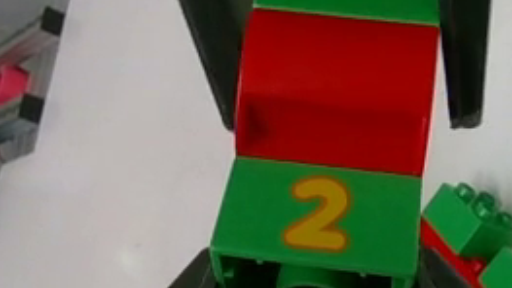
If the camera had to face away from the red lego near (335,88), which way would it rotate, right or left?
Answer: left
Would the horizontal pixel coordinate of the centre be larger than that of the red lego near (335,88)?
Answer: no
